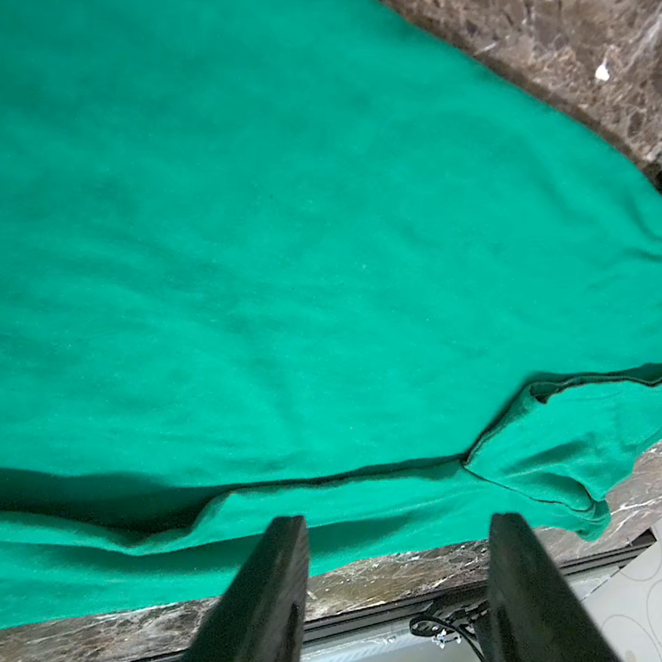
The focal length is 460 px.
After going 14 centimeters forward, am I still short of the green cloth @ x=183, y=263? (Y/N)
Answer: N.
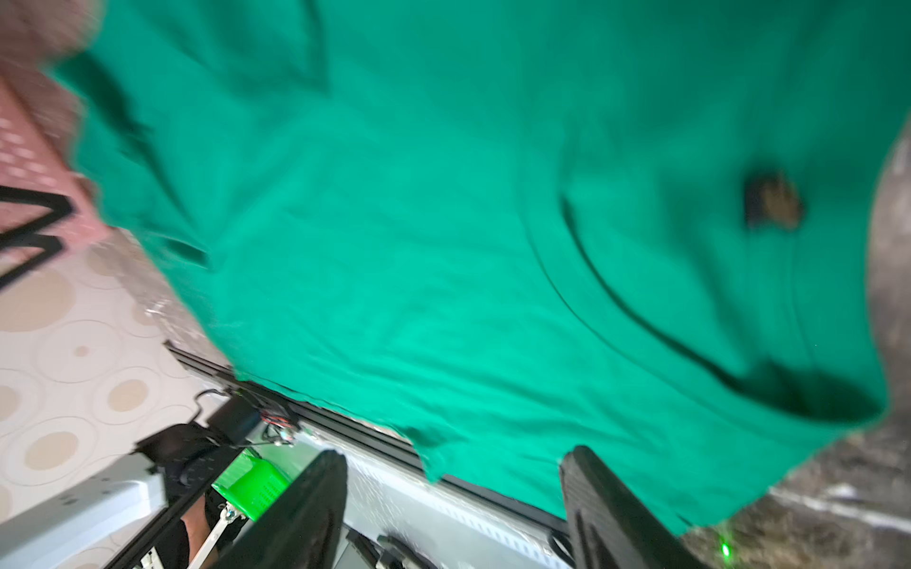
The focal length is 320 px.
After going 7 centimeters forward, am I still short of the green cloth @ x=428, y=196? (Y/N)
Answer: Y.
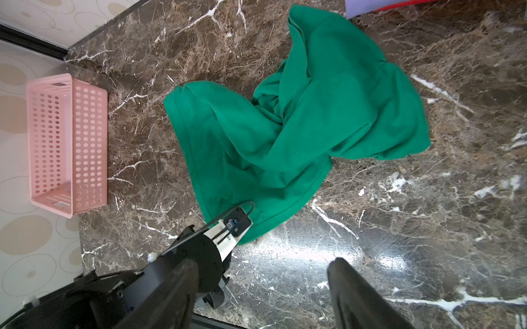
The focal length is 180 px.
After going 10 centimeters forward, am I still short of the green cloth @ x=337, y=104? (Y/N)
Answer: Y.
